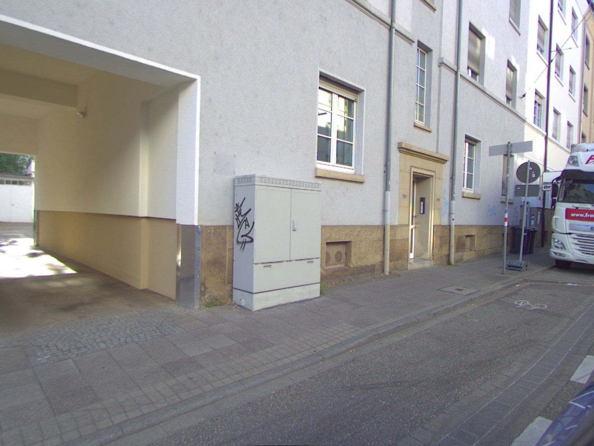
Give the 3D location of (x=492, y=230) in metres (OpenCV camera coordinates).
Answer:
(6.97, 0.24, 13.37)

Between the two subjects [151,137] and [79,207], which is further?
[79,207]

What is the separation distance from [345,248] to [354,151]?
1.99 meters

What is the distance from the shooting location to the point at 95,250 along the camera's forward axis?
805 centimetres

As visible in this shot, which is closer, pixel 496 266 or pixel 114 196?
pixel 114 196

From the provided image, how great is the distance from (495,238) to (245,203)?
37.9 feet

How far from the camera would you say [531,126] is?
16.5 meters

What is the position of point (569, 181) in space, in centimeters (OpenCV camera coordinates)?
(775, -112, 1074)

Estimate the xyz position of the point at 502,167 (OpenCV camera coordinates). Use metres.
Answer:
(7.65, -1.99, 13.95)

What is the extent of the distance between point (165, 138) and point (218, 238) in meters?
1.79

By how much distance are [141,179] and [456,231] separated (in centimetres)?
873

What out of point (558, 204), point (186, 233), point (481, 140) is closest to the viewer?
point (186, 233)

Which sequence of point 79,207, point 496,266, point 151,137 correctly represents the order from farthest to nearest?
1. point 496,266
2. point 79,207
3. point 151,137

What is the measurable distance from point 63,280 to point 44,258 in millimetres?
3253

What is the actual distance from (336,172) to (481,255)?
814cm

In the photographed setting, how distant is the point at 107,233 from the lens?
294 inches

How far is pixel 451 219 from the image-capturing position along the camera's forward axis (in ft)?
35.9

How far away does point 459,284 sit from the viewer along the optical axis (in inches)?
299

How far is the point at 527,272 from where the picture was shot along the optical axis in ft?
31.0

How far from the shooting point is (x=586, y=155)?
10821 millimetres

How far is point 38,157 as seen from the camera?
12096mm

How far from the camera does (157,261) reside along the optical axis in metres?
6.05

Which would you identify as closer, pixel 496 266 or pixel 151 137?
pixel 151 137
